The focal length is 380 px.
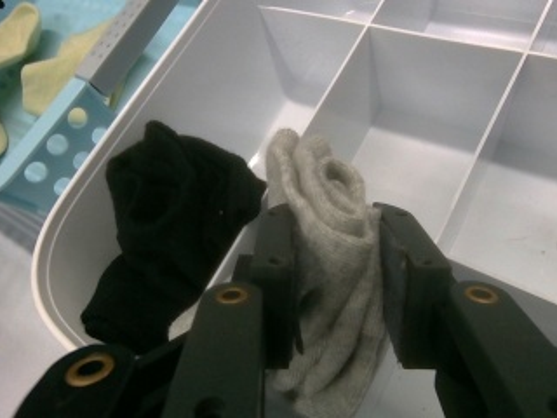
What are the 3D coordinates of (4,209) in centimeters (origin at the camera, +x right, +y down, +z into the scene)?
(-19.2, 0.1, 27.5)

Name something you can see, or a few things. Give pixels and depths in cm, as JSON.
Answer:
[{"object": "black sock", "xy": [164, 218], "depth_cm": 11.9}, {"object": "rolled grey sock", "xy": [326, 201], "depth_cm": 9.8}]

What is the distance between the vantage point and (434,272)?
70mm

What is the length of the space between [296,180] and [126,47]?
0.113 m

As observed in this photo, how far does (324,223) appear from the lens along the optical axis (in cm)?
9.4

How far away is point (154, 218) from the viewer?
125 mm

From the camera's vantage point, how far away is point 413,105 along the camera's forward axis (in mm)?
180

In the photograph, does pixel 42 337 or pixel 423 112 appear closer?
pixel 423 112

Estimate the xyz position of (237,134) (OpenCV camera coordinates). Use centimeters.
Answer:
(-2.1, -3.9, 20.1)

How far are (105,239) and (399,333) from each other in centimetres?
12.7

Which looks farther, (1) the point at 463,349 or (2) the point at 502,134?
(2) the point at 502,134

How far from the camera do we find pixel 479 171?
0.143 meters

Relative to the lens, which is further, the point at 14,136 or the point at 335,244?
the point at 14,136

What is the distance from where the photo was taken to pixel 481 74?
5.61 inches

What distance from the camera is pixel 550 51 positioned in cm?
18.2

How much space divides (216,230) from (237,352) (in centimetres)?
8.0

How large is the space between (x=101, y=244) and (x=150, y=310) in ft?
0.131

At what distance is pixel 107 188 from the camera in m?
0.153
